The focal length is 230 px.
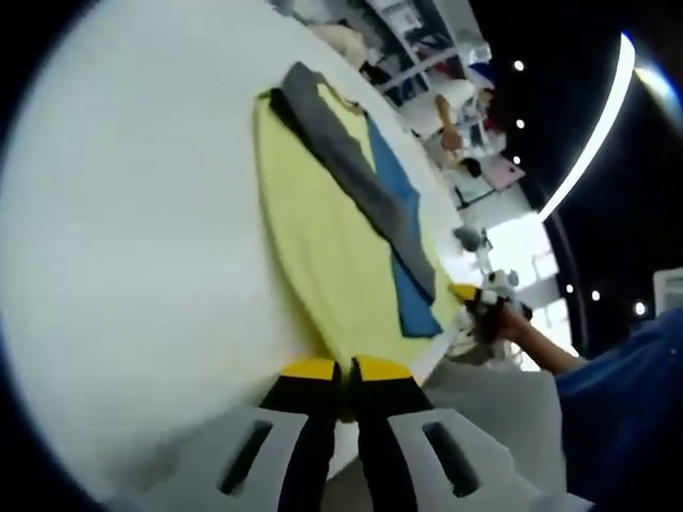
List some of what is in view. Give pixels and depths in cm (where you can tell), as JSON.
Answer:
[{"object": "white table", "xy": [128, 267]}, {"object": "blue sleeve", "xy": [619, 416]}, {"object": "grey strip", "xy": [347, 176], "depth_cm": 20.9}, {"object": "blue strip", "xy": [411, 304], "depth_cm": 22.9}, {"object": "yellow garment", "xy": [319, 240], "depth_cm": 15.3}]

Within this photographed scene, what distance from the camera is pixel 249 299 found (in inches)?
4.14

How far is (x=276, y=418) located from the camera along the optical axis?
0.056 m

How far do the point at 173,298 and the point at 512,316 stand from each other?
0.510 metres

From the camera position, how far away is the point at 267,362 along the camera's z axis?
9.9 cm

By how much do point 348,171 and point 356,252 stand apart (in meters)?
0.085

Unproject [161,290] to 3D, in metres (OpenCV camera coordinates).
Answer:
(-0.077, 0.014, 0.070)

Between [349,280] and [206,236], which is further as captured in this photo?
[349,280]

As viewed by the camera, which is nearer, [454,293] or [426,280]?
[426,280]

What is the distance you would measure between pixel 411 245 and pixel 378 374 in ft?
0.712

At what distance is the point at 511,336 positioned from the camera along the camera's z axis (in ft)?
1.166

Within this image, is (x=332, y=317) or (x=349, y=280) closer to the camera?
(x=332, y=317)

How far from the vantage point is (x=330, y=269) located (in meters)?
0.151

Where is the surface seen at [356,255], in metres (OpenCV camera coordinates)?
(0.008, -0.001, 0.182)

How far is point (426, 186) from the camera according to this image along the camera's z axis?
0.771 m

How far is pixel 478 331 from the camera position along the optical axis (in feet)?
1.306

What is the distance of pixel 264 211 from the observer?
13.2 cm

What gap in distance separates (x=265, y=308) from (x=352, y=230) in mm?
105
